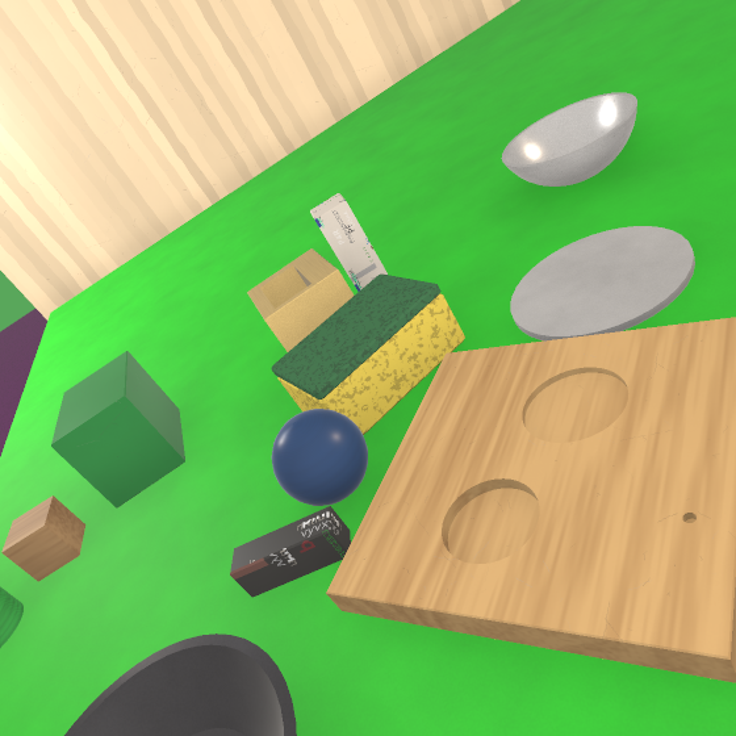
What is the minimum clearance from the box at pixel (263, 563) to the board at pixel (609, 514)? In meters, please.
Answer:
0.008
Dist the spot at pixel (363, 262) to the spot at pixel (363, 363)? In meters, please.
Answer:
0.100
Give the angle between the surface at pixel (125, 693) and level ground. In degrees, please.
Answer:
50
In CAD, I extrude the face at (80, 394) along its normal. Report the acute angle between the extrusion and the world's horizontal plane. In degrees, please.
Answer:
90
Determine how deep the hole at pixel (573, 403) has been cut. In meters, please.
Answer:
0.003
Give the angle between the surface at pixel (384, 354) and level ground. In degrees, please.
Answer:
86
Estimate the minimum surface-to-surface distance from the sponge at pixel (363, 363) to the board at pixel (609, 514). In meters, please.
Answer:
0.013
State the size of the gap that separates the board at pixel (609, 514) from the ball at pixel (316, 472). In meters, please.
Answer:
0.012
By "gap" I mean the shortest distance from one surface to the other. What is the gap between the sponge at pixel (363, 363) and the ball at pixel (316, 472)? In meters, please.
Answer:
0.006
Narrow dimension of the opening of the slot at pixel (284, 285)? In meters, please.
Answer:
0.027
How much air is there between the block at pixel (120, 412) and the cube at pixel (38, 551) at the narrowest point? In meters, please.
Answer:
0.024
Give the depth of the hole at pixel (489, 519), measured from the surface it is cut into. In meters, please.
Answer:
0.006
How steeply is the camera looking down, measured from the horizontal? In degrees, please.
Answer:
29
